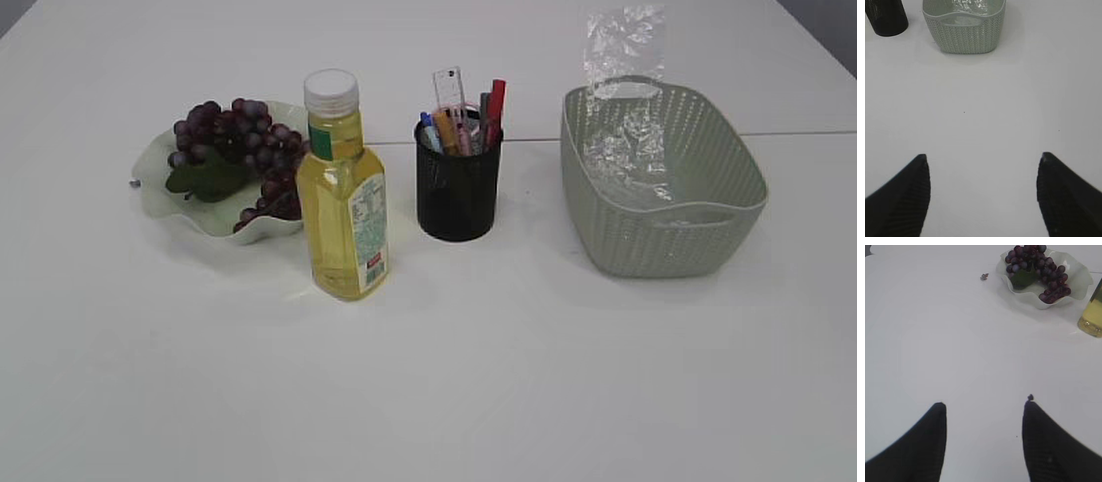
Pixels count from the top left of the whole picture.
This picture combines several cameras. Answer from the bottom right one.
As seen in the photo, which lies farther from the camera: pixel (919,383) or the small purple fragment seen at (984,277)?
It's the small purple fragment seen at (984,277).

Looking at this photo, what's the depth of pixel (900,407)? I need it in cm.
It's about 37.4 centimeters away.

ok so pixel (870,407) and pixel (1075,358), which one is further away from the camera in this shot
It's pixel (1075,358).

how about pixel (915,255), is it farther than 40 centimeters from the camera
yes

Distance from camera: which is greater, pixel (910,267) or pixel (988,380)?
Pixel (910,267), by depth.

